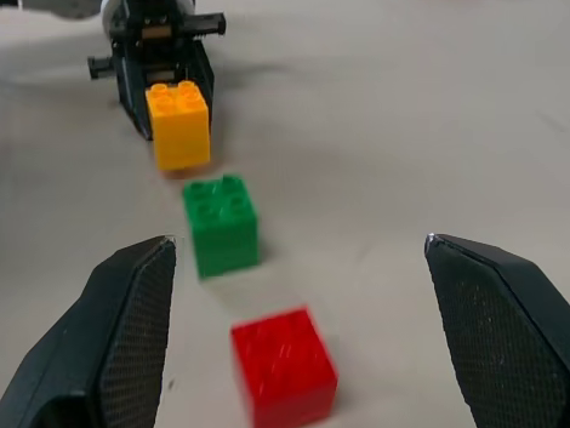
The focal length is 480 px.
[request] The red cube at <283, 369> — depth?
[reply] 17.1 centimetres
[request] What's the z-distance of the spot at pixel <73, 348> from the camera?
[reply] 6.2 centimetres
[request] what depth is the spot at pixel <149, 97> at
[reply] 27.0 centimetres
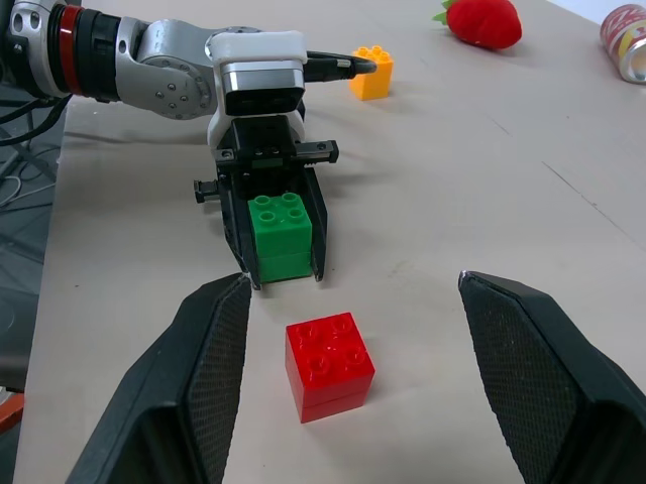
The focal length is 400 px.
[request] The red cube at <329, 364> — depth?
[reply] 17.1 centimetres
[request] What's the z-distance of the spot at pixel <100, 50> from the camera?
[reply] 25.7 centimetres
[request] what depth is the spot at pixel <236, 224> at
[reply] 23.7 centimetres
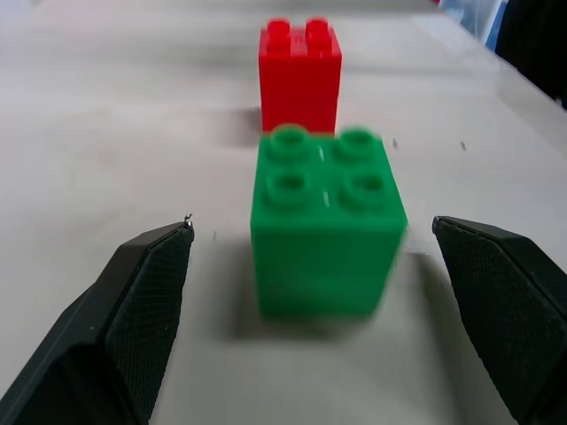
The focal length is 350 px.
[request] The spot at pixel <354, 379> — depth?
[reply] 8.1 centimetres
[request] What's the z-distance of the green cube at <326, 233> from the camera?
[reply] 7.1 centimetres
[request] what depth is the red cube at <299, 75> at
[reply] 13.0 centimetres
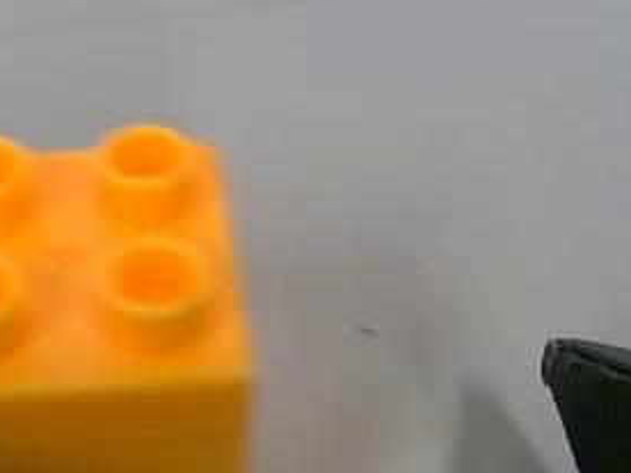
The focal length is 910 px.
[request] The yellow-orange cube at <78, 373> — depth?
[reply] 7.3 centimetres
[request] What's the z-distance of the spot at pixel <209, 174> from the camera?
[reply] 9.1 centimetres
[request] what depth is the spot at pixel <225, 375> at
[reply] 7.4 centimetres
